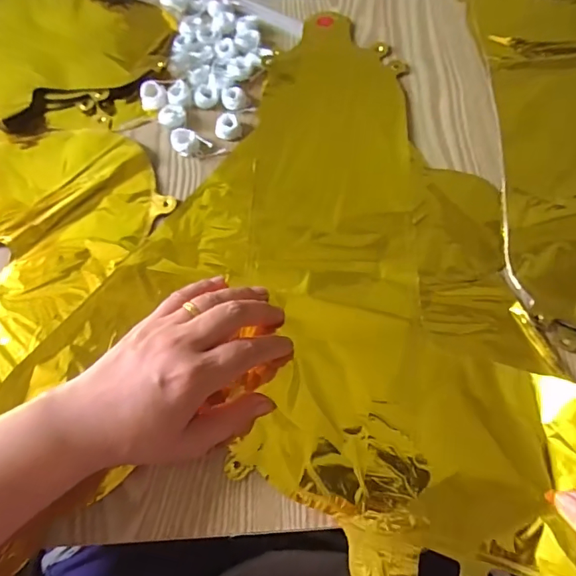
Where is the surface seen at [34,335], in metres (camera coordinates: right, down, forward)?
(-0.183, 0.034, 0.329)

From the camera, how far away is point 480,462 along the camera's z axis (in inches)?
10.98

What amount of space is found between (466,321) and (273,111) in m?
0.234

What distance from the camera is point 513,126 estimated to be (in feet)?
1.233

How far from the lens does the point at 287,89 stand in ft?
1.301

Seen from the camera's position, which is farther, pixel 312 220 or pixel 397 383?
pixel 312 220

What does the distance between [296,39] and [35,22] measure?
0.805 ft

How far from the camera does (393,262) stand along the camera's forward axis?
1.098ft

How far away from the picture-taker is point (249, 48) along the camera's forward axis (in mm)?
407

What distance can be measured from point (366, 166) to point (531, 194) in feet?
0.412

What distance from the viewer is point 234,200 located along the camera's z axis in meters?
0.363

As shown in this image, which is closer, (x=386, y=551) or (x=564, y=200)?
(x=386, y=551)

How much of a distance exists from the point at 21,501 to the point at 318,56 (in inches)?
15.69

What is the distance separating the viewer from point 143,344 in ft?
0.889

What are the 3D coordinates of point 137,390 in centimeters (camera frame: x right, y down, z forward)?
(-8.5, 5.8, 25.7)

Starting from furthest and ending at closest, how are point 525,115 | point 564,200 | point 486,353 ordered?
point 525,115 > point 564,200 > point 486,353

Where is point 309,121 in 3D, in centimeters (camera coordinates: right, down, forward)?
(1.8, -14.1, 38.6)

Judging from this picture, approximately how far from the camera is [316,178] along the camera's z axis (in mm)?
367

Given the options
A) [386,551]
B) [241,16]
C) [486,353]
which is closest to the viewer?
[386,551]

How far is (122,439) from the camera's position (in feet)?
0.822

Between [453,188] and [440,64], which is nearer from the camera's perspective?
[453,188]

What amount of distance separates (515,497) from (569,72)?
34.9 centimetres

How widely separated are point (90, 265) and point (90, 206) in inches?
2.04
